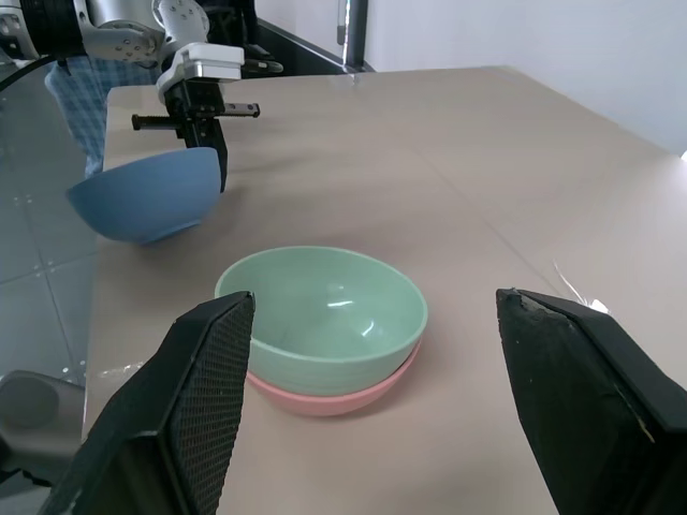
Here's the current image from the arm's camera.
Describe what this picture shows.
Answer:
A robot arm holds a blue bowl near the edge of a table where a green bowl sits inside a pink one, with dark gripper fingers in the foreground.
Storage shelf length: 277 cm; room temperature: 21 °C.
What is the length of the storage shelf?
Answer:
277 cm
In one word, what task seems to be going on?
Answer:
Stacking
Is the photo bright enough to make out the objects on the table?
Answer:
Yes, the scene is lit well enough to see the objects clearly.
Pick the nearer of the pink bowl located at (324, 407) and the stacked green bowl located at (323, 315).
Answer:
the pink bowl
